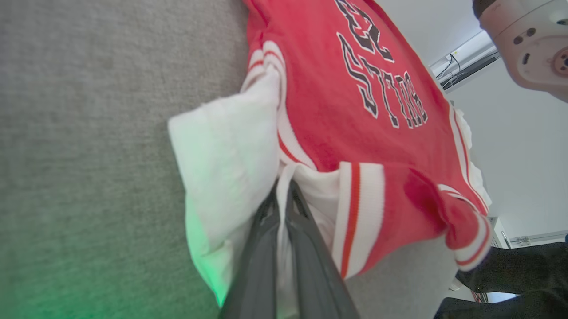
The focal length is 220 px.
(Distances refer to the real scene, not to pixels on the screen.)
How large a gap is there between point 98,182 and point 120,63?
1.61 inches

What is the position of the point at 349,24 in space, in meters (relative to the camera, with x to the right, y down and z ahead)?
(0.058, -0.111, 0.186)

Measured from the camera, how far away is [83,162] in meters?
0.061

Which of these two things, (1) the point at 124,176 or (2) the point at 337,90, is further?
(2) the point at 337,90

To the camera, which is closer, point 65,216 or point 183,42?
point 65,216

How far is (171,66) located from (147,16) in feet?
0.076

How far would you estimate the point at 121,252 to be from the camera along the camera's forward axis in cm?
6.1

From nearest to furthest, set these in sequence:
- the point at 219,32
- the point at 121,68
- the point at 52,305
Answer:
the point at 52,305 < the point at 121,68 < the point at 219,32

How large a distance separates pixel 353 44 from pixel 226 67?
12.7cm

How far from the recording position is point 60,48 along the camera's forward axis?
2.53 inches

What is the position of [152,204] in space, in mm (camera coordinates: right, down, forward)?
(-41, 17, 69)

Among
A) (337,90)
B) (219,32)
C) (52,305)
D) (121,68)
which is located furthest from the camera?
(337,90)

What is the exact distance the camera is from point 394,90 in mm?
204

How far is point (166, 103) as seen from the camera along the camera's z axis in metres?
0.079

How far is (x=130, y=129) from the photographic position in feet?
0.230

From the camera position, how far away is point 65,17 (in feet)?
0.221

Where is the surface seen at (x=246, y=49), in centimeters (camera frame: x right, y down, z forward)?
(-1.8, -5.2, 11.0)

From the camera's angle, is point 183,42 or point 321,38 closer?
point 183,42

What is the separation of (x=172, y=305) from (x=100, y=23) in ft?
0.318

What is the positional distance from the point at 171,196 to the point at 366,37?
0.215 m

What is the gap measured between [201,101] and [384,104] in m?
0.152

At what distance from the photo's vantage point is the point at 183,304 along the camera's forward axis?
0.221ft

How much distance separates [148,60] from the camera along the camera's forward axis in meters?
0.079
